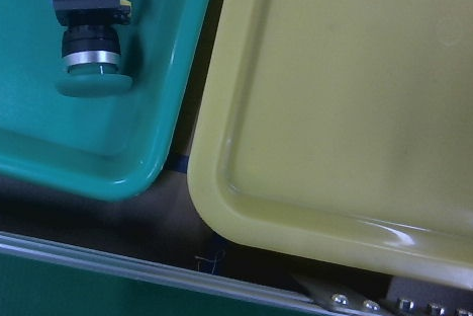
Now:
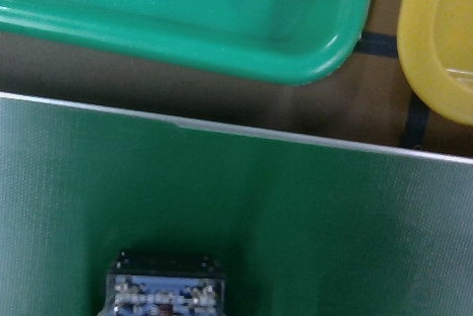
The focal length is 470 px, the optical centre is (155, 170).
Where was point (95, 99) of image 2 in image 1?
out of view
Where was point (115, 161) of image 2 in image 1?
out of view
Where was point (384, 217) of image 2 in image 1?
out of view
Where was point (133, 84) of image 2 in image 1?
out of view
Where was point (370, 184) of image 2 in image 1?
[126, 301]
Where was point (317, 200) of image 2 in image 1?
[85, 310]
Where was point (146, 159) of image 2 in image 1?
out of view
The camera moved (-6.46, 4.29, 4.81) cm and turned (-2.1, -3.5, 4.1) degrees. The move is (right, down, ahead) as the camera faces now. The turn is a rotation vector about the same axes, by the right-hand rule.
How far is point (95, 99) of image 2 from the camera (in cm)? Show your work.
In image 1: out of view, so can't triangulate
Depth ≈ 21.4 cm
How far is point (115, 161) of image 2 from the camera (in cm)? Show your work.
In image 1: out of view, so can't triangulate
Depth ≈ 14.8 cm
